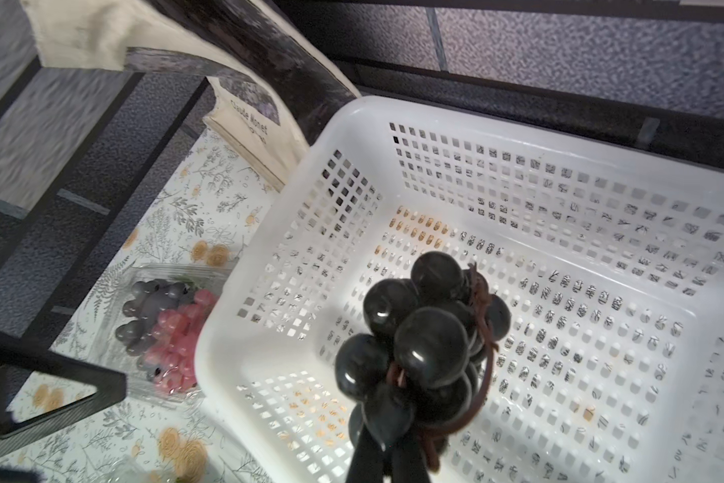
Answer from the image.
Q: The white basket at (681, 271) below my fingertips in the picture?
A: no
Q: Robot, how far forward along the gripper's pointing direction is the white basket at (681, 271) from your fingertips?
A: 14.4 cm
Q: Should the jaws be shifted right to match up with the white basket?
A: yes
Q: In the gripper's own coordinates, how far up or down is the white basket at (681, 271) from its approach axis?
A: 4.0 cm down
